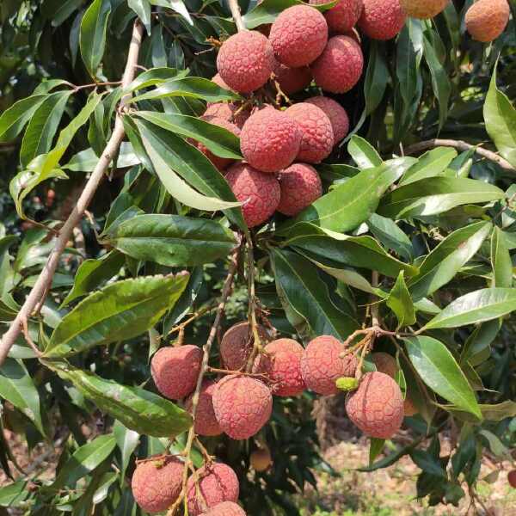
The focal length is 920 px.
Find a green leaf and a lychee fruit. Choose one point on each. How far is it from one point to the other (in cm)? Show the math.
Green leaf: pixel (115, 314), depth ≈ 47.4 cm
Lychee fruit: pixel (376, 406), depth ≈ 51.5 cm
Gap in the image plane ≈ 14.9 cm
Depth gap = 51.5 − 47.4 = 4.1 cm
Total distance = √(gap in the image plane² + depth gap²) = √(14.9² + 4.1²) = 15.5 cm
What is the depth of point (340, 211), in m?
0.542
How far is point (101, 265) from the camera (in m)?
0.556
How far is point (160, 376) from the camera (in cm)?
55.0
